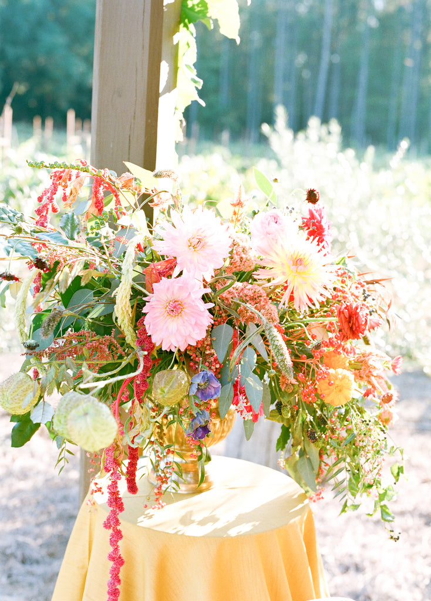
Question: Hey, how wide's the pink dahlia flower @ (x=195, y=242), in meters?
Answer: 0.1

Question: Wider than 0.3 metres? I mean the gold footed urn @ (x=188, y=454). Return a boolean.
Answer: false

